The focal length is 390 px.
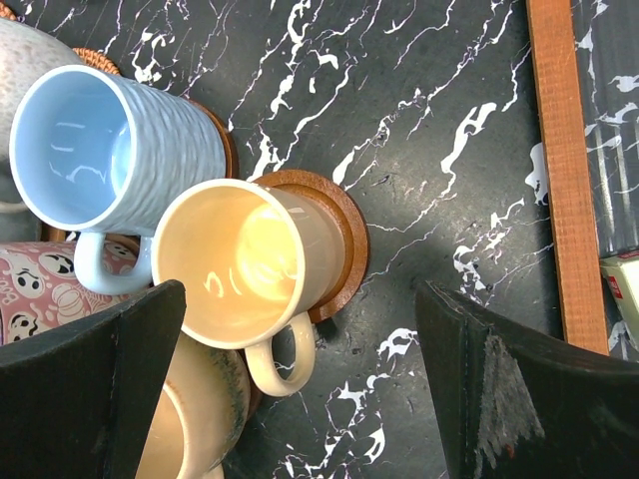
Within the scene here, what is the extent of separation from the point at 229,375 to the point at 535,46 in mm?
263

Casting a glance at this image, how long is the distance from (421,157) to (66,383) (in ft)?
0.771

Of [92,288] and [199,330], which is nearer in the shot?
[199,330]

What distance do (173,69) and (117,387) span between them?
0.279 m

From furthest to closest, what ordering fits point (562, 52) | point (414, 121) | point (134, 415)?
point (414, 121), point (562, 52), point (134, 415)

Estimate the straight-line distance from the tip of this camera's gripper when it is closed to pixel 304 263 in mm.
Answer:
27

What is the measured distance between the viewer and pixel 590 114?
235 mm

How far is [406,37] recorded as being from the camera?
26.1 cm

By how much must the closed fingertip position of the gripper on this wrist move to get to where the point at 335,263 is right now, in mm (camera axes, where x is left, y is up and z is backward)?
(-18, 4, -95)

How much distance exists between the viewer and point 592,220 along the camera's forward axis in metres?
0.216

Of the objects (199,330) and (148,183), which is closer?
(199,330)

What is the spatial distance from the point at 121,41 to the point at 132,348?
1.011 ft

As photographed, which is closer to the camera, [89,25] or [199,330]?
[199,330]

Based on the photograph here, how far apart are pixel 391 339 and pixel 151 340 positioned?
0.188 metres

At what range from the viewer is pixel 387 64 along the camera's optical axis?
0.264 m

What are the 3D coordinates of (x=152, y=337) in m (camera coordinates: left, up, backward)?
(0.050, -0.028, -0.117)

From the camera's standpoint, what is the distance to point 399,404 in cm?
27.1

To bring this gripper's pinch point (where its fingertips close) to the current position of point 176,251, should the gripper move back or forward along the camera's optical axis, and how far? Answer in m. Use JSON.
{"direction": "forward", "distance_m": 0.052}

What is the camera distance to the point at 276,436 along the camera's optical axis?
296mm

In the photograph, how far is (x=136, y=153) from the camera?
0.667 feet

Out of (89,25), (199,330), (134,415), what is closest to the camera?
(134,415)

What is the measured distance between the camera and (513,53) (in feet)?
0.802

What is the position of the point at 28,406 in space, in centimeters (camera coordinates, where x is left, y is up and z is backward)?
(5.0, -2.8, -6.6)

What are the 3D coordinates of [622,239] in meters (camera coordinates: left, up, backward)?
(-0.181, 0.003, -0.232)

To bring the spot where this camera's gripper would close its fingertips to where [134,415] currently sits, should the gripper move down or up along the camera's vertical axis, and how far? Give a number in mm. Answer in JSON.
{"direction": "down", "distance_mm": 30}

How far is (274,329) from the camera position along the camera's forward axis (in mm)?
181

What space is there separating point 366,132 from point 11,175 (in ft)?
0.855
